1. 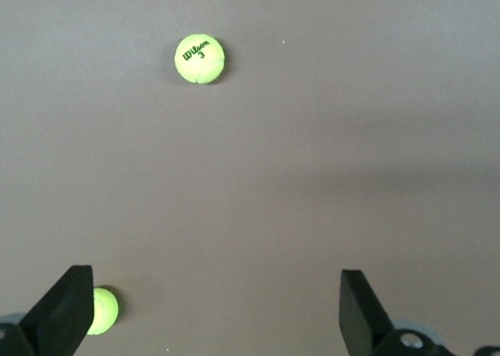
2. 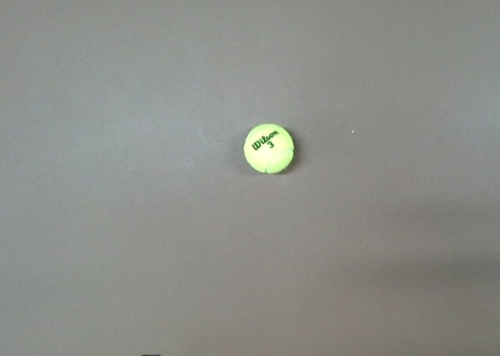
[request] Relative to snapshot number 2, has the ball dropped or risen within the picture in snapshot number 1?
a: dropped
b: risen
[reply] b
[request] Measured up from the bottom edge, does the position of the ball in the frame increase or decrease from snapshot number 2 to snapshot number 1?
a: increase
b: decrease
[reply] a
